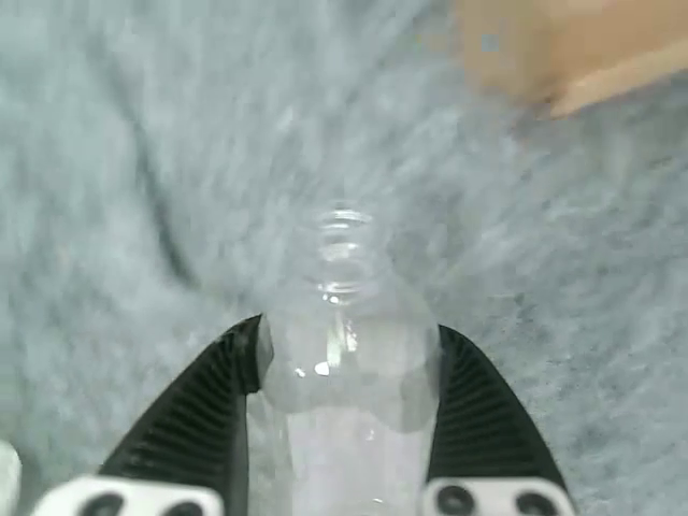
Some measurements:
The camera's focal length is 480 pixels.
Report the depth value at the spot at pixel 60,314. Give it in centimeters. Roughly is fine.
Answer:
16 centimeters from the camera.
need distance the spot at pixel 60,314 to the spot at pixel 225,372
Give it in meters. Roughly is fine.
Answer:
It comes to 0.09 meters.
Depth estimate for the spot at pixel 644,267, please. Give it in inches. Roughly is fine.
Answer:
Looks like 6 inches.
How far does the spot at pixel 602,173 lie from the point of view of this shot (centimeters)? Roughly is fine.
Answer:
Around 15 centimeters.
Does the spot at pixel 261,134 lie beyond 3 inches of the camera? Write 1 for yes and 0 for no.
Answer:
1
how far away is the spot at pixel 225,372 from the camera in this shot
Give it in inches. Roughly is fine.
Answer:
Roughly 4 inches from the viewpoint.
